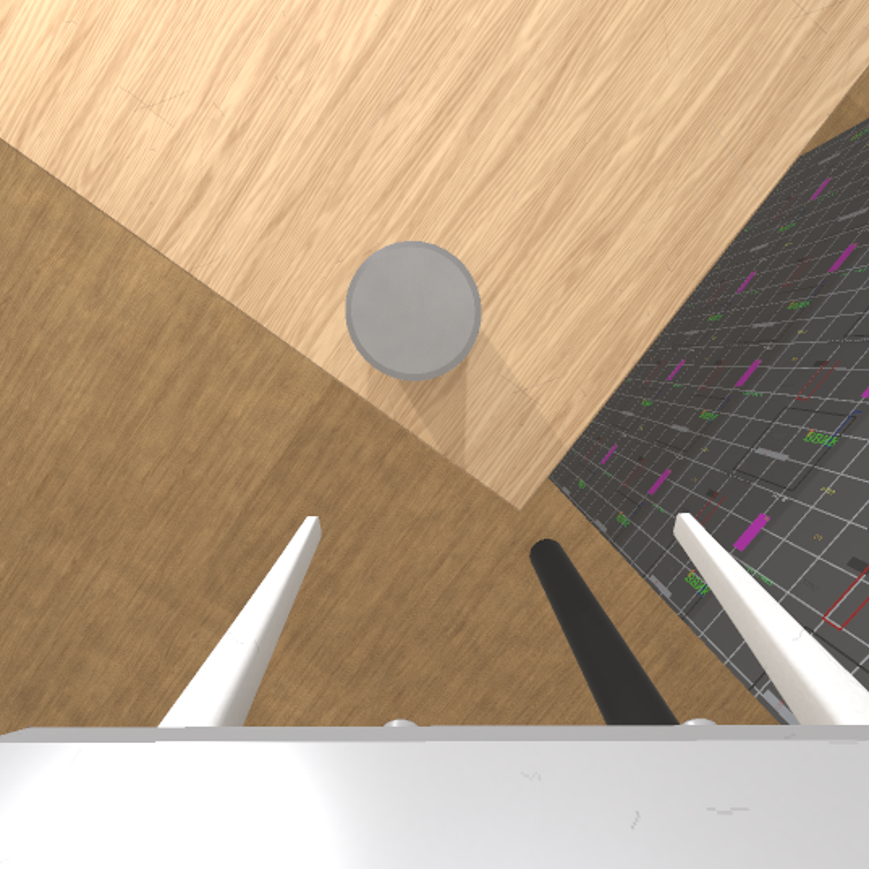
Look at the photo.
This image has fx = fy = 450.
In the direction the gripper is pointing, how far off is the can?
146mm more.

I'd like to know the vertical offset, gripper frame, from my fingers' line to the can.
28mm up in the wrist view.

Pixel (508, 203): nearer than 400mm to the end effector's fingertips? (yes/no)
Yes

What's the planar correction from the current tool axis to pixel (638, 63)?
Move 120mm to the right and 173mm up to align with pixel (638, 63).

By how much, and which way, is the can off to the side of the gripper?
Close to 34mm to the left.

